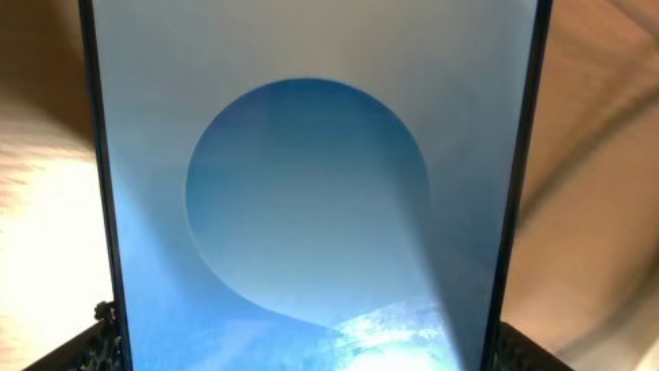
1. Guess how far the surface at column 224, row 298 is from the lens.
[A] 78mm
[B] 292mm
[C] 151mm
A
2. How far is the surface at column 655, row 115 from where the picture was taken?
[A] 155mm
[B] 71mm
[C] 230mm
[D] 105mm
C
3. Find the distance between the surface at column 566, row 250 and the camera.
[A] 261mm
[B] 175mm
A
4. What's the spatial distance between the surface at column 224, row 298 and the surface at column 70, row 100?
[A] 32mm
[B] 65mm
B
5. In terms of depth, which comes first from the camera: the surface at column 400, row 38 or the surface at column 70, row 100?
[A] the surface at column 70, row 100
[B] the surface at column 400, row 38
B
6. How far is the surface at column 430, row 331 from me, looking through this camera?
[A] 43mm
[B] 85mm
B
